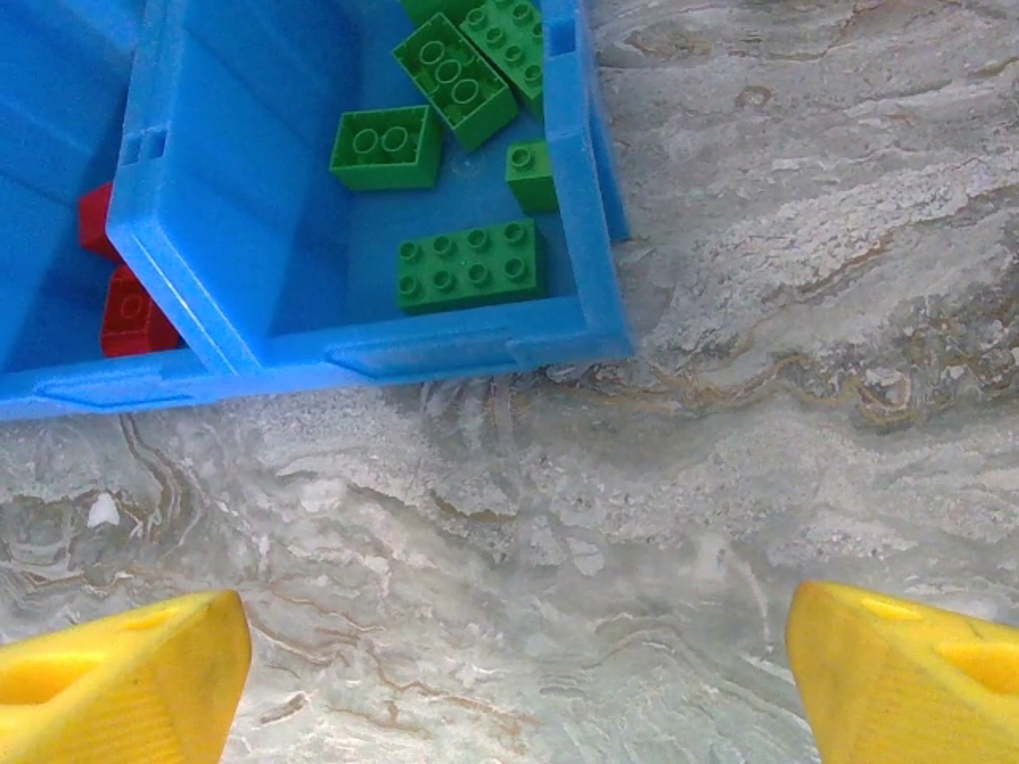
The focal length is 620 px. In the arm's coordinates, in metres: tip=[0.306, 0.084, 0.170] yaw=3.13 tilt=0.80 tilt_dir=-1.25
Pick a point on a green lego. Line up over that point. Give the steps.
Green lego: at (387, 147)
Going straight down, the gripper lands at: (648, 592)
Offset right in the picture ≈ -0.101 m
Offset up in the picture ≈ 0.201 m
Picture right, in the arm's axes = (cos(yaw), sin(yaw)) = (cos(3.13), sin(3.13)) = (-1.000, 0.012)
Picture up, in the arm's axes = (-sin(yaw), cos(yaw)) = (-0.012, -1.000)
Move = offset right × picture right + offset up × picture up = -0.101 × (-1.000, 0.012) + 0.201 × (-0.012, -1.000) = (0.099, -0.202) m
New position = tip + move = (0.306, 0.084) + (0.099, -0.202) = (0.405, -0.118) m
Length of the move = √(0.099² + (-0.202)²) = 0.225 m
Lined up before the move (within 0.02 m)? 0.225 ≥ 0.02, so no
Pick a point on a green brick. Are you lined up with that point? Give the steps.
Green brick: at (472, 99)
Going straight down, the gripper lands at: (648, 592)
Offset right in the picture ≈ -0.057 m
Offset up in the picture ≈ 0.213 m
Picture right, in the arm's axes = (cos(yaw), sin(yaw)) = (cos(3.13), sin(3.13)) = (-1.000, 0.012)
Picture up, in the arm's axes = (-sin(yaw), cos(yaw)) = (-0.012, -1.000)
Move = offset right × picture right + offset up × picture up = -0.057 × (-1.000, 0.012) + 0.213 × (-0.012, -1.000) = (0.054, -0.214) m
New position = tip + move = (0.306, 0.084) + (0.054, -0.214) = (0.360, -0.130) m
Length of the move = √(0.054² + (-0.214)²) = 0.221 m
Lined up (within 0.02 m)? 0.221 ≥ 0.02, so no
